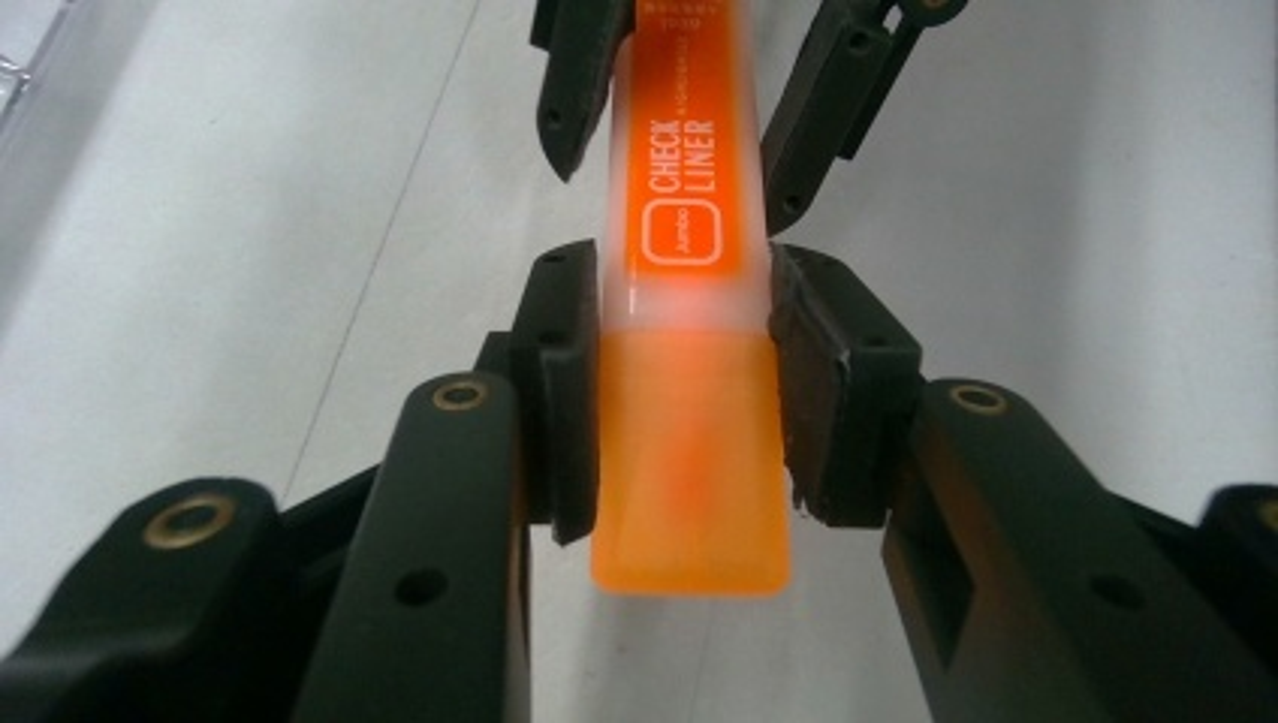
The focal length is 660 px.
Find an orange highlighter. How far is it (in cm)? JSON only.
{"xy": [688, 528], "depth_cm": 8.0}
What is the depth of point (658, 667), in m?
0.128
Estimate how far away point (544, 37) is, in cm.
11.0
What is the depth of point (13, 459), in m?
0.141
